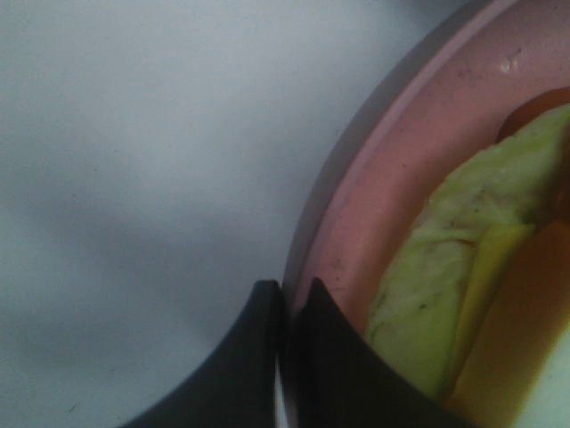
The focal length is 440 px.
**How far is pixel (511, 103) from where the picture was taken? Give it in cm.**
It's about 11.3 cm away.

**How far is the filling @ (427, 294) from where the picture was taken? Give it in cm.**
It's about 11.6 cm away.

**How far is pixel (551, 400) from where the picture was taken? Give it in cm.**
It's about 10.0 cm away.

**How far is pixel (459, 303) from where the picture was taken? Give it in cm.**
It's about 11.5 cm away.

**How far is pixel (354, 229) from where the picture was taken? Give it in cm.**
It's about 11.5 cm away.

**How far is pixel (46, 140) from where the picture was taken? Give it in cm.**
It's about 19.3 cm away.

